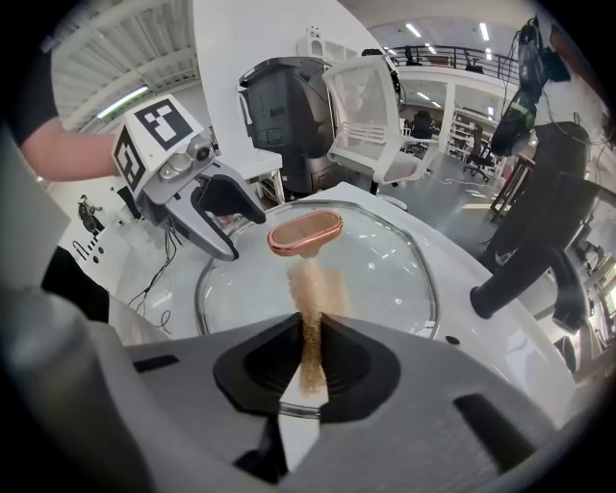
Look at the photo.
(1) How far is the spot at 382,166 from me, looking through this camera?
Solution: Roughly 57.5 cm.
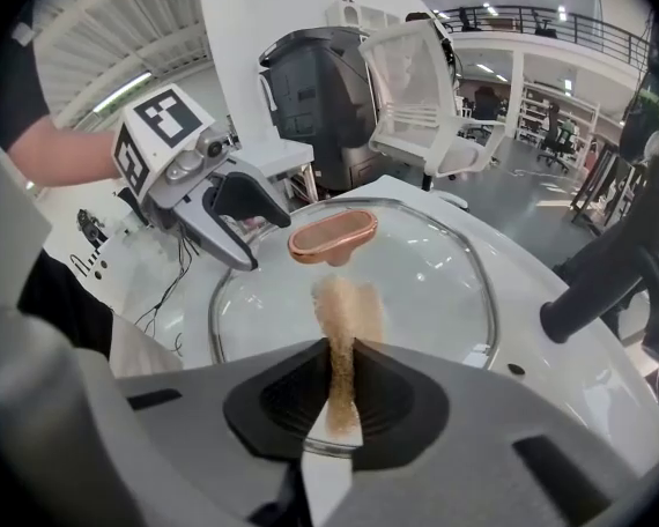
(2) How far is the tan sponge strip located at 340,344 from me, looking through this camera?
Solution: Roughly 9.9 cm.
